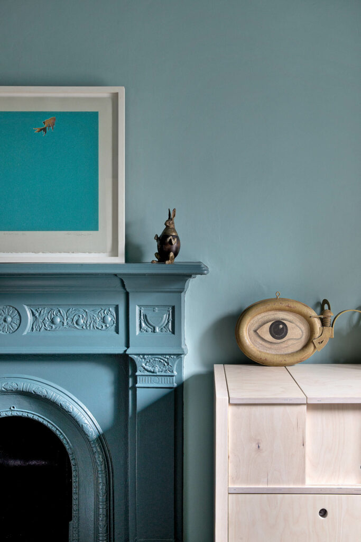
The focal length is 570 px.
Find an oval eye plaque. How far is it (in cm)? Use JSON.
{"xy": [277, 332], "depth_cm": 190.3}
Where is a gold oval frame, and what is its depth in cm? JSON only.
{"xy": [276, 357], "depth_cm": 189.3}
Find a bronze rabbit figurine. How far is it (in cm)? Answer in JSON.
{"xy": [167, 242], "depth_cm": 180.5}
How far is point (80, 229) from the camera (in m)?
1.903
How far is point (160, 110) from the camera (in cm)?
193.8
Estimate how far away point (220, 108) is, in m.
1.937
